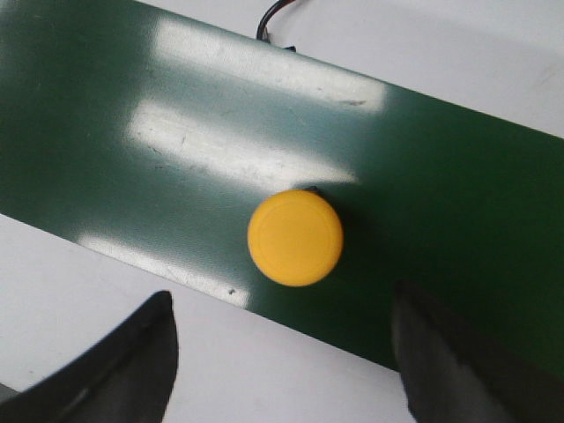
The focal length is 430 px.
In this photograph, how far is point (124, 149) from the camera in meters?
0.26

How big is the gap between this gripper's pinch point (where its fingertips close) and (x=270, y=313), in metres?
0.13

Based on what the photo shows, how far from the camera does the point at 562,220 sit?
0.23m

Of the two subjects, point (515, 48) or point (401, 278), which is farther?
point (515, 48)

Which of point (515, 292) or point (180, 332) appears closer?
point (515, 292)

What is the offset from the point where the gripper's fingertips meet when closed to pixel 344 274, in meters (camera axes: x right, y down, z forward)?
(0.033, 0.009, 0.124)

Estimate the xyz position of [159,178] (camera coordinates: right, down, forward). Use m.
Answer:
(-0.069, -0.013, 0.253)

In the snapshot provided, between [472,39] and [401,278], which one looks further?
[472,39]

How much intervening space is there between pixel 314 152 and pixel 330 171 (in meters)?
0.01

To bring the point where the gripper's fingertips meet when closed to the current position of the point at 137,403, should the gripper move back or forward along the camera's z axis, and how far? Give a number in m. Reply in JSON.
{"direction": "back", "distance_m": 0.031}

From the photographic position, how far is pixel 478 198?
0.760 ft

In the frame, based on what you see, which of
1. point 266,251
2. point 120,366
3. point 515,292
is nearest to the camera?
point 120,366

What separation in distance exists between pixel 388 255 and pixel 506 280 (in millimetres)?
62

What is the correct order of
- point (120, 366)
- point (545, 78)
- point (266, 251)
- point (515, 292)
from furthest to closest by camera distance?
point (545, 78) > point (515, 292) > point (266, 251) > point (120, 366)

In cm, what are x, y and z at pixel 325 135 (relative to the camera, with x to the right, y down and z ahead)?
(2.6, -3.7, 24.1)

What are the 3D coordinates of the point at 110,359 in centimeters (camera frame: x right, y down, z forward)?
(-3.1, 2.9, 8.0)

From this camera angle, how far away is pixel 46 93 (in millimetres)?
262

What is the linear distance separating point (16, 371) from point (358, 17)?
368 millimetres

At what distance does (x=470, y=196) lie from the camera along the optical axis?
23.2 centimetres

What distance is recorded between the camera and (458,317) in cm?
9.1

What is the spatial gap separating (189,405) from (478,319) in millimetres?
214

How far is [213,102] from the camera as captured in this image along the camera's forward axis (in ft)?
0.81

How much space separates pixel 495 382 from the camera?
0.226 feet

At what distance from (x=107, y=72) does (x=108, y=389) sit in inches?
8.81

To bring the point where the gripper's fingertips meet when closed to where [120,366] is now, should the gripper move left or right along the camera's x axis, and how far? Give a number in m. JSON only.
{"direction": "left", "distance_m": 0.032}

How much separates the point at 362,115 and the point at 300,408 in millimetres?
213

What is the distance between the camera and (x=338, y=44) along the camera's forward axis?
303 millimetres
